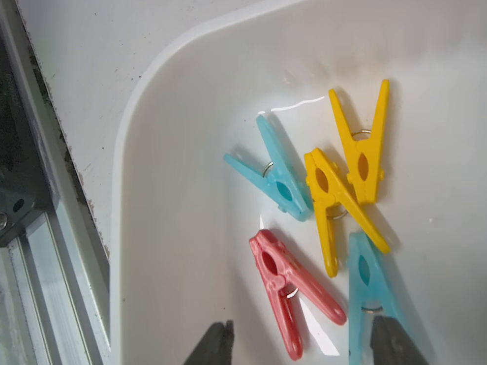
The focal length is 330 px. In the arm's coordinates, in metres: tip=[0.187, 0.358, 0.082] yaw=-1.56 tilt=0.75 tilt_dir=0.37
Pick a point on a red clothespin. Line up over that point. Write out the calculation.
Red clothespin: at (275, 279)
Going straight down, the gripper lands at: (325, 288)
Error right in the image ≈ -0.024 m
Error up in the image ≈ 0.002 m
Image right, in the arm's axes = (cos(yaw), sin(yaw)) = (cos(-1.56), sin(-1.56)) = (0.011, -1.000)
Image up, in the arm's axes = (-sin(yaw), cos(yaw)) = (1.000, 0.011)
Move = error right × image right + error up × image up = -0.024 × (0.011, -1.000) + 0.002 × (1.000, 0.011) = (0.002, 0.024) m
Target = tip + move = (0.187, 0.358) + (0.002, 0.024) = (0.189, 0.382) m
Distance to move = √(0.002² + 0.024²) = 0.024 m
Lined up before the move (within 0.02 m)? 0.024 ≥ 0.02, so no
